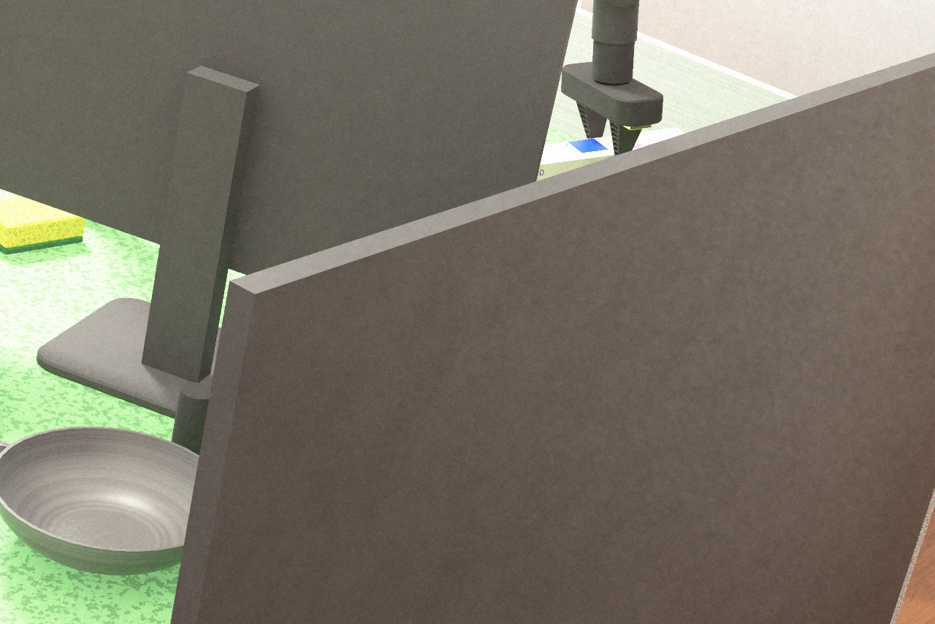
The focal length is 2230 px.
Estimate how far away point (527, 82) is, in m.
1.749
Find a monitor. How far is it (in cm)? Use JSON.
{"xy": [258, 142], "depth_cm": 185.1}
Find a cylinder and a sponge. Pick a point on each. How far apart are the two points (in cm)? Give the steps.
Cylinder: at (191, 416), depth: about 178.3 cm
Sponge: at (36, 226), depth: about 210.7 cm
Gap across the image: about 24.9 cm
Depth gap = 210.7 - 178.3 = 32.4 cm
Straight-line distance = sqrt(gap across the image^2 + depth gap^2) = sqrt(24.9^2 + 32.4^2) = 40.9 cm
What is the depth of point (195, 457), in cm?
172.7
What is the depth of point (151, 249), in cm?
217.5
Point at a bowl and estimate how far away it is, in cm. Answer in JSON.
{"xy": [99, 497], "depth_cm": 172.4}
